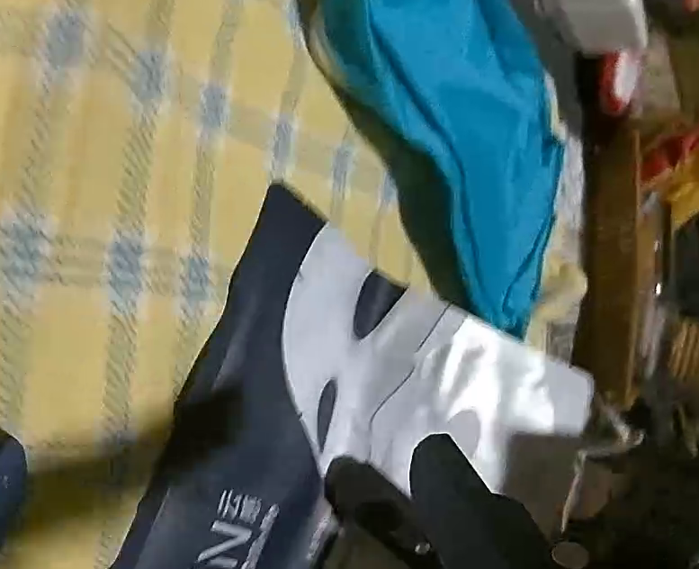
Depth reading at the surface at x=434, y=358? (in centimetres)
around 20.8 cm

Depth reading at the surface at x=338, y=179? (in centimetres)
around 18.9 cm

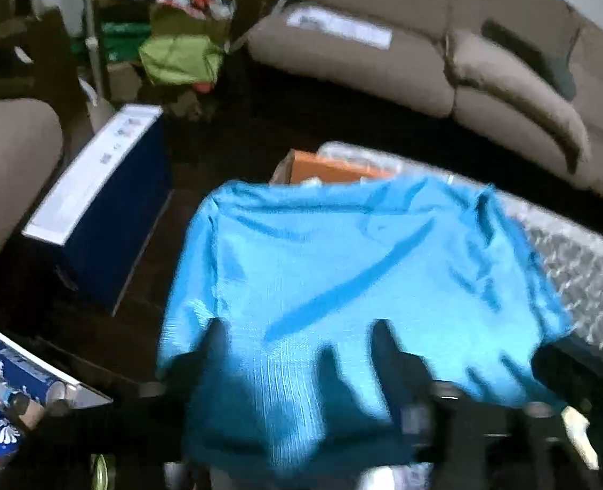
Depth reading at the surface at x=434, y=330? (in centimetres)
around 15.7 cm

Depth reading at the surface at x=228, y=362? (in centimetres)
around 14.2 cm

